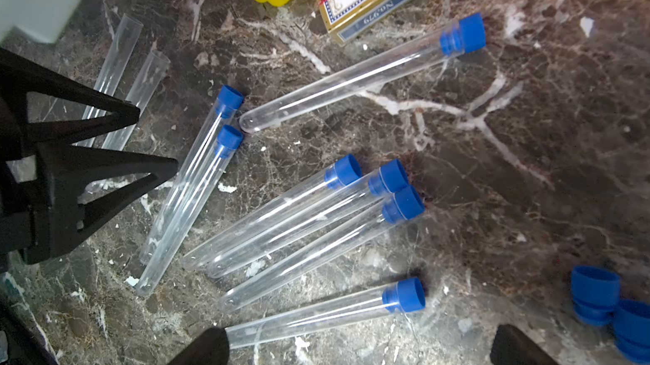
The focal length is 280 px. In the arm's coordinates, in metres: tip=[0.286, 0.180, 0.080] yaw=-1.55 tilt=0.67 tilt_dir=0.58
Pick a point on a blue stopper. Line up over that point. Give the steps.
Blue stopper: at (402, 298)
Where the gripper would land: (399, 296)
Gap right in the image ≈ 0.002 m
Gap up in the image ≈ -0.001 m
Image right, in the arm's axes = (cos(yaw), sin(yaw)) = (cos(-1.55), sin(-1.55)) = (0.021, -1.000)
Image up, in the arm's axes = (-sin(yaw), cos(yaw)) = (1.000, 0.021)
Move = gap right · image right + gap up · image up = 0.002 · (0.021, -1.000) + (-0.001) · (1.000, 0.021) = (-0.001, -0.002) m
Goal = tip + move = (0.286, 0.180) + (-0.001, -0.002) = (0.285, 0.178) m
Length of the move = √((-0.001)² + (-0.002)²) = 0.002 m
Lined up before moving (within 0.02 m)? 0.002 < 0.02, so yes
